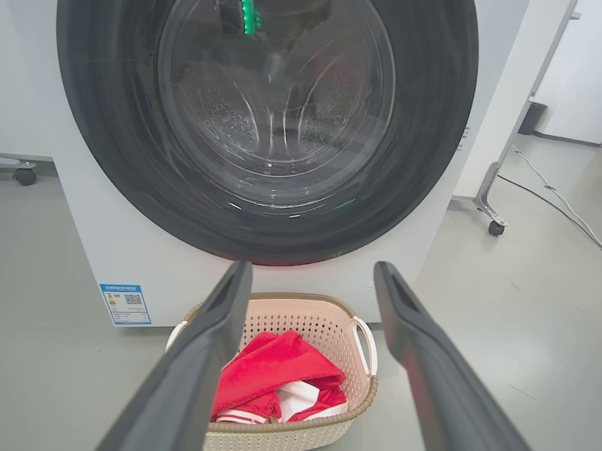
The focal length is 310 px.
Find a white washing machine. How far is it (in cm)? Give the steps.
Pixel: (255, 119)
Opposite edges: (55, 163), (449, 163)
Span in the image = 449 - 55 = 394 px
True span ~ 51.8 cm
Depth = focal length * true span / span in the image = 310 * 51.8 / 394 = 40.8 cm
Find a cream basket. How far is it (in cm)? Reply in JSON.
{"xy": [310, 314], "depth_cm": 53.9}
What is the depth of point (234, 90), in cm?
39.5
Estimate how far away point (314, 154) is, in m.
0.446
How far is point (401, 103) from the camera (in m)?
0.382
